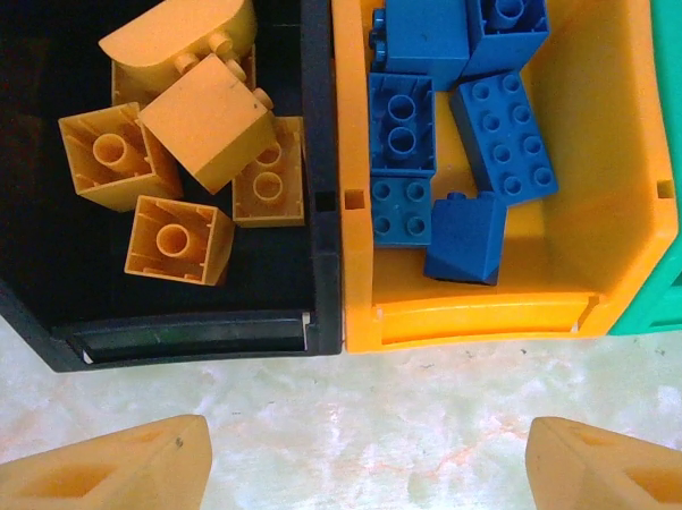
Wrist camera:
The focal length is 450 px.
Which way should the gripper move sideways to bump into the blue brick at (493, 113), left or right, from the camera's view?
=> Right
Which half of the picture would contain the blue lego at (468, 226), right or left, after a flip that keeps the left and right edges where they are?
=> Right
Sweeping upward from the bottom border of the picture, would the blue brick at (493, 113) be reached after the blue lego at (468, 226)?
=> Yes
